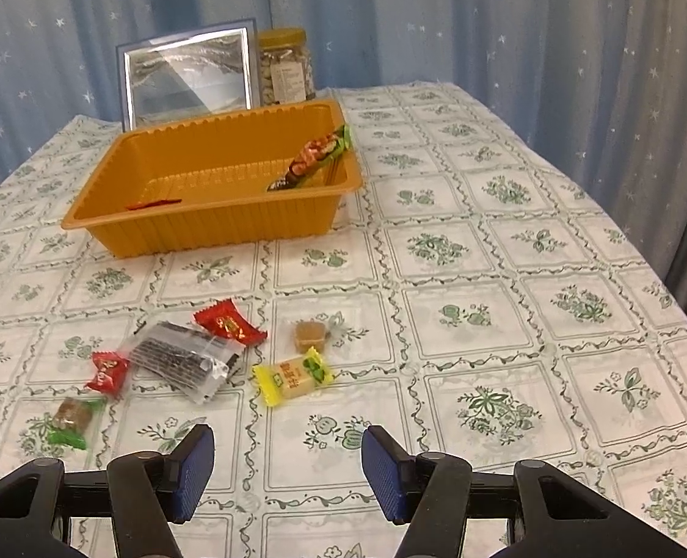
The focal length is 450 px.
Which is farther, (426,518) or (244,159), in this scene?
(244,159)

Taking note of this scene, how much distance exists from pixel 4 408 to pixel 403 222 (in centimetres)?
38.6

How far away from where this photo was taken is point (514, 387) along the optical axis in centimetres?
27.7

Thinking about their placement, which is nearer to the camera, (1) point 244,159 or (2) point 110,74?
(1) point 244,159

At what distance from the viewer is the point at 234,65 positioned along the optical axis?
590mm

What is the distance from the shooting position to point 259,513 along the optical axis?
0.219 metres

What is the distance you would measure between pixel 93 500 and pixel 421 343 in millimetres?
259

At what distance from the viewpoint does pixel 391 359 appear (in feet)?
0.989

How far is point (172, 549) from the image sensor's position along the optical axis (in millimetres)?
55

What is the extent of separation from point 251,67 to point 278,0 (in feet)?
0.805

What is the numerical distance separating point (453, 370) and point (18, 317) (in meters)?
0.386

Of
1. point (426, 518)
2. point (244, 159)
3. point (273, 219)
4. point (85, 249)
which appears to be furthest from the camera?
point (244, 159)

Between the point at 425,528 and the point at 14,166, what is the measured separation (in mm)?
1143

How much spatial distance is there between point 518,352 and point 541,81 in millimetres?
846

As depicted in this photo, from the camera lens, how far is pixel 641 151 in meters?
1.033

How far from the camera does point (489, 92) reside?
92.2 centimetres

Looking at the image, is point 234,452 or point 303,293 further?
point 303,293

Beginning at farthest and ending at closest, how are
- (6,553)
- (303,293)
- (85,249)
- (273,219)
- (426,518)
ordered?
1. (85,249)
2. (273,219)
3. (303,293)
4. (426,518)
5. (6,553)

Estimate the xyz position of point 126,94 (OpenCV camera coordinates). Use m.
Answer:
(-0.315, -0.287, 0.592)

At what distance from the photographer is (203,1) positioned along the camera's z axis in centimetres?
68.1

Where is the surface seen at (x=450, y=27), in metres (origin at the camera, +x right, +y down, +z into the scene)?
(0.214, -0.480, 0.761)

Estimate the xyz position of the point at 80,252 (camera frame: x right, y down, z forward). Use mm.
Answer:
(-277, -34, 430)

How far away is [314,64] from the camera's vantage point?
84.0 centimetres
